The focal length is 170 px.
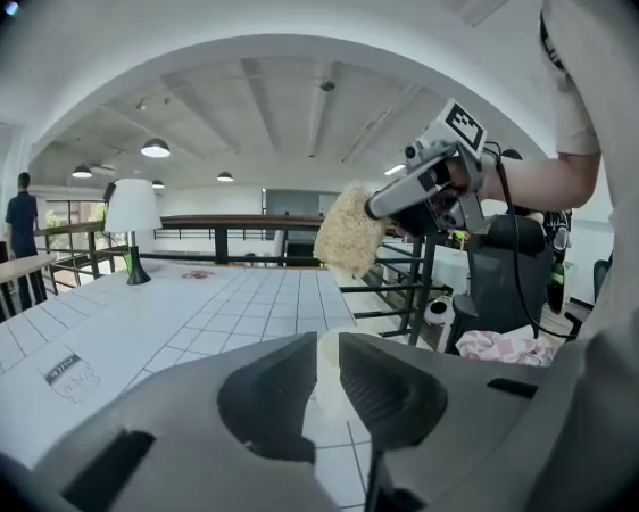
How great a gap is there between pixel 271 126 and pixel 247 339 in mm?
5435

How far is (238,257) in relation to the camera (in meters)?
0.91

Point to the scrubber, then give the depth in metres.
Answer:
(349, 230), 0.168 metres

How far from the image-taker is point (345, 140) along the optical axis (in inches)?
179.70

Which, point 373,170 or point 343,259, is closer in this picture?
point 343,259

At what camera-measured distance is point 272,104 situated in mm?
3068

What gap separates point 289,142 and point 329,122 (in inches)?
69.58

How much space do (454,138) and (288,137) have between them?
5818 mm

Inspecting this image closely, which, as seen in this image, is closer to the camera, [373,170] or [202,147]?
[202,147]

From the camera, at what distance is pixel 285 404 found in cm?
6.9

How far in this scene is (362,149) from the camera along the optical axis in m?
4.76

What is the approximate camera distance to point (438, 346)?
1152 millimetres

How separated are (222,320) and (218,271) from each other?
40.7cm

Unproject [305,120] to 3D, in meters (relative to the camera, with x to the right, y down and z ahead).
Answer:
(-0.404, -3.522, 3.726)

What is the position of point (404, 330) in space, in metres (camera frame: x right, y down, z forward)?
(0.686, 0.617, 1.255)

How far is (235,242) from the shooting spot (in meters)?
5.81

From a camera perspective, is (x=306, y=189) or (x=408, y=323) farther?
(x=306, y=189)

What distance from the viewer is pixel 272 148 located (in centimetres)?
518.9
